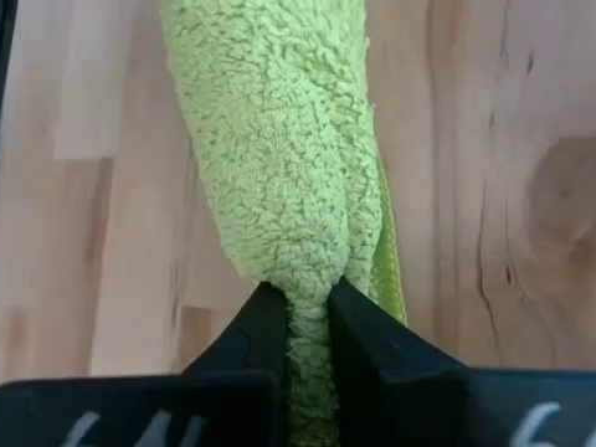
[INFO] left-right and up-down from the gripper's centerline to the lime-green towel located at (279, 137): 0.6 centimeters to the left and 4.2 centimeters up
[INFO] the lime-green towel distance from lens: 9.6 centimeters
